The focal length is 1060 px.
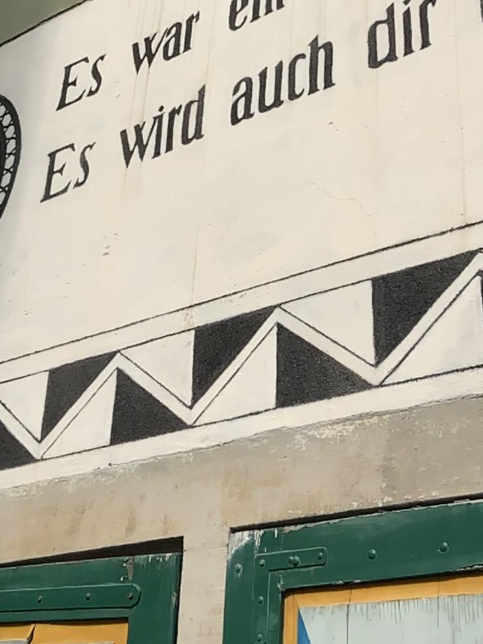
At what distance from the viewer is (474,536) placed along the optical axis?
1561 millimetres

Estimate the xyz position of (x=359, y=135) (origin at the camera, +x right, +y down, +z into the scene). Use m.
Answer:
(0.22, -0.35, 1.95)

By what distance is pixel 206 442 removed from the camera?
1.94 metres

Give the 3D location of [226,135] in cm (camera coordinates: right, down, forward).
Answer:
(-3, -39, 220)

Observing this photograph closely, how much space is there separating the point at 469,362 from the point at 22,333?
1106mm

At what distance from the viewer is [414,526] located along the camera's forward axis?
1.62m

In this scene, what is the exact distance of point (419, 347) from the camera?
67.8 inches

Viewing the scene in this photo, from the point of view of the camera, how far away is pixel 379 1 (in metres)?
2.05

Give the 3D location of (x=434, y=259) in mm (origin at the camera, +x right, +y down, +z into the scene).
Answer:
(323, -105, 1754)

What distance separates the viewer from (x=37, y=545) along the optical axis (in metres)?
2.12

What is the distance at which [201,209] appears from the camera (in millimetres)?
2162

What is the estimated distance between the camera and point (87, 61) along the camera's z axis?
263cm

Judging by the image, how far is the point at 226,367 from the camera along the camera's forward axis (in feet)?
6.47
